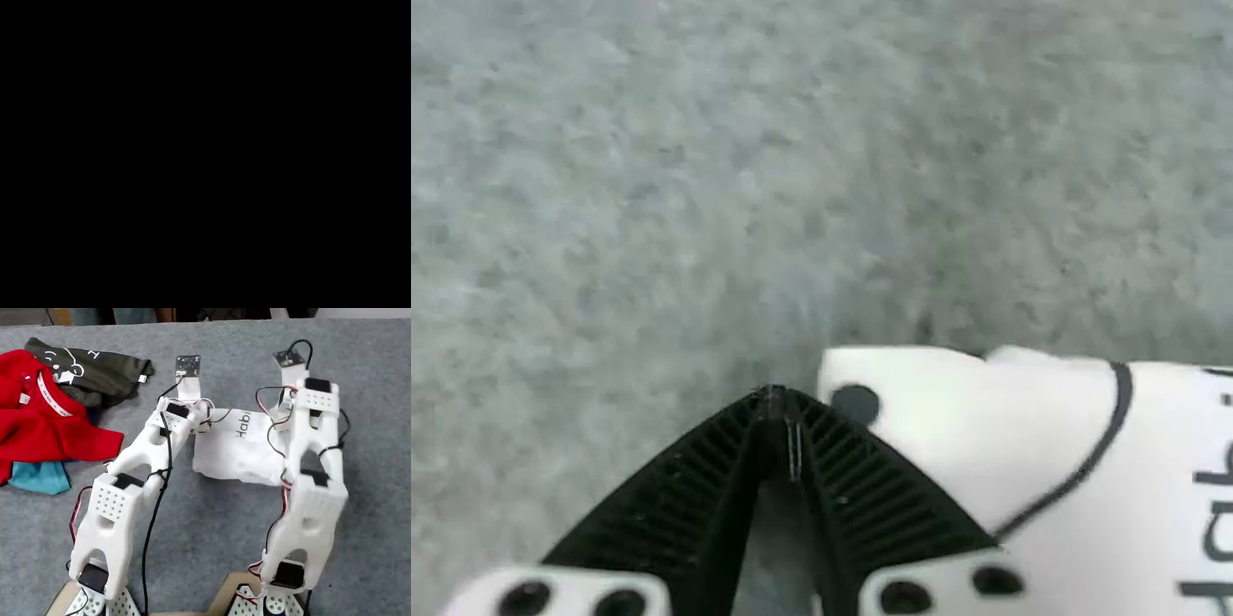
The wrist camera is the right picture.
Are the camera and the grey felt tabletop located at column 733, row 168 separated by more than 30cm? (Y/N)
N
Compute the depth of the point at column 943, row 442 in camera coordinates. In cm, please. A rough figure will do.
~12cm
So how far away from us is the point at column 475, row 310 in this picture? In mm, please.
~114mm
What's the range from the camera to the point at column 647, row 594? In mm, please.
~72mm
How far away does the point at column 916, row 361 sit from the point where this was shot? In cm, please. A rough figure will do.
~12cm
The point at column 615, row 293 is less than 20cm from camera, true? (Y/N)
Y
